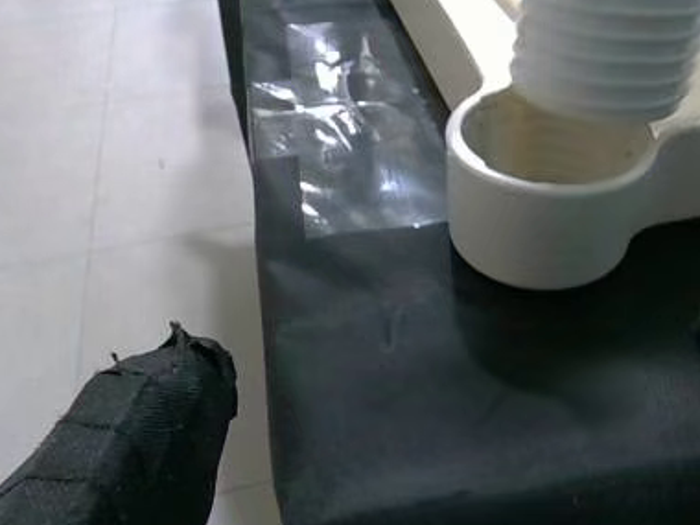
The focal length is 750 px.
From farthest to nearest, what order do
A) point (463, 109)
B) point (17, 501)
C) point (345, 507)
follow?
point (463, 109), point (345, 507), point (17, 501)

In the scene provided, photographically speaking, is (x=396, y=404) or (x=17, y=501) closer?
(x=17, y=501)

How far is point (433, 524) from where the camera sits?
14.7 centimetres

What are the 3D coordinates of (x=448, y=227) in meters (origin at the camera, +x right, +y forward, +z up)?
(0.029, 0.219, 0.010)

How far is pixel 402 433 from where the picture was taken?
6.46 inches

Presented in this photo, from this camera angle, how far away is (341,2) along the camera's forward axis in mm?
359

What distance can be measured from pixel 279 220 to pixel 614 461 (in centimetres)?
12.3

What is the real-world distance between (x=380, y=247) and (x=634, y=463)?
0.310ft

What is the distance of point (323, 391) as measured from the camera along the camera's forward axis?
0.579 ft

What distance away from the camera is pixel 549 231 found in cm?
19.1

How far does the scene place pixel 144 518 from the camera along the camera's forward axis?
7.6 cm

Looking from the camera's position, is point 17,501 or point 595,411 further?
point 595,411

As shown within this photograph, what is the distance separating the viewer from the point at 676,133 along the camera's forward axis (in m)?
0.197

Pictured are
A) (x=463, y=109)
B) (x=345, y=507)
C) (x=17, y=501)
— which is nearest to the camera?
(x=17, y=501)

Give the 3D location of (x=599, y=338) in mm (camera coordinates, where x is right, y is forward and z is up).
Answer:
(63, 183, -19)

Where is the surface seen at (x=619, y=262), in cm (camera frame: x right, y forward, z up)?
(7.5, 20.4, 0.0)

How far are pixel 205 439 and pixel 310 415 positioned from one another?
0.081 metres

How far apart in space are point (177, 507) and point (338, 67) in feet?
0.817

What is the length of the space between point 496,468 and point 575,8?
0.334 ft

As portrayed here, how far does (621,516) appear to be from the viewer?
15.0cm

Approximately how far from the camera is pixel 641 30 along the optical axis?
16.1 cm

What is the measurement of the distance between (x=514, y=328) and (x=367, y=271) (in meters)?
0.044
